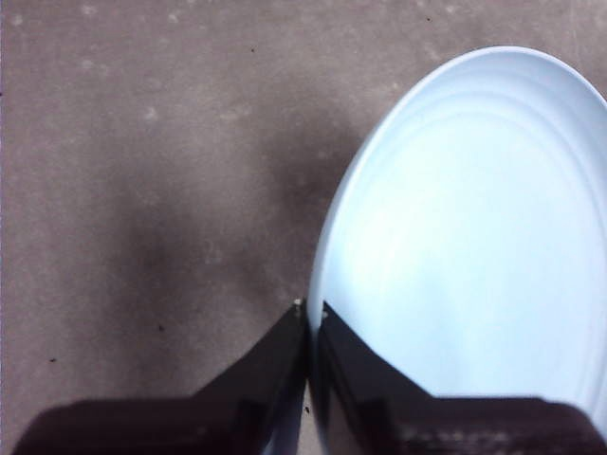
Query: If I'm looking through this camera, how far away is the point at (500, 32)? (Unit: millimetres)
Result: 545 millimetres
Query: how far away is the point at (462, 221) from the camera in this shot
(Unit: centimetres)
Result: 18.0 centimetres
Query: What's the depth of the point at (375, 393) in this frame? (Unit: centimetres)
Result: 7.9 centimetres
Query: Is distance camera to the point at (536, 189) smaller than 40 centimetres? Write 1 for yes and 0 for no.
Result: 1
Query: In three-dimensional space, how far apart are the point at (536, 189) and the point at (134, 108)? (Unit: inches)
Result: 13.7 inches
